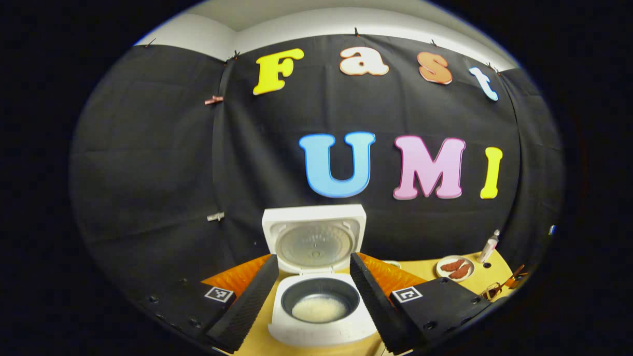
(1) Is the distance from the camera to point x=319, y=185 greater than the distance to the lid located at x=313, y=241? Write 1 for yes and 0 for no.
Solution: 1
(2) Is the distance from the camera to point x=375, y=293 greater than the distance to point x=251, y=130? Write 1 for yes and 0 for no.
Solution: 0
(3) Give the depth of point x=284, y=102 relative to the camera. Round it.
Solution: 72 cm
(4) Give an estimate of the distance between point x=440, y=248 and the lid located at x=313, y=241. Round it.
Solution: 70 cm
